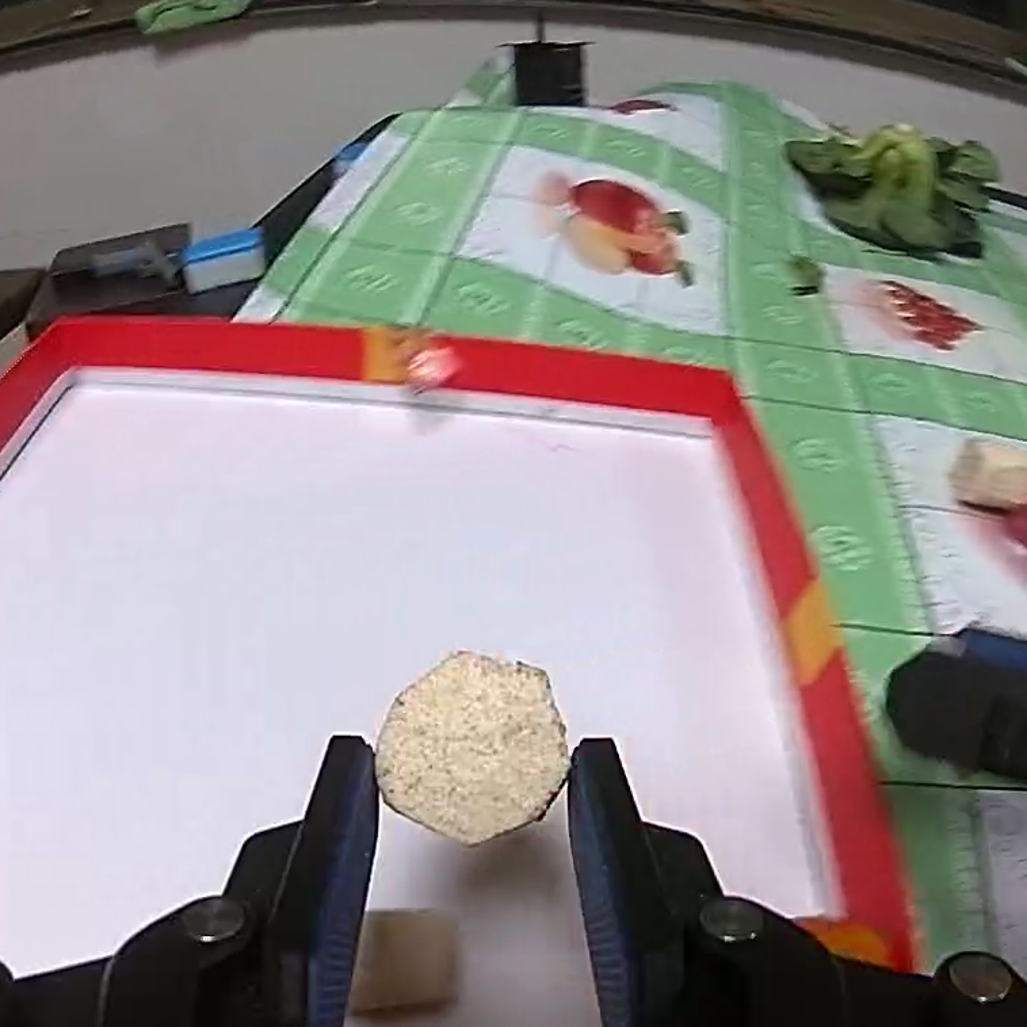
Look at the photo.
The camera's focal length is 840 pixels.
The distance between the lens and the pale beige chunk at pixel (x=469, y=751) is 11.5 centimeters.
The true width of the pale beige chunk at pixel (x=469, y=751) is 2.6 centimeters.
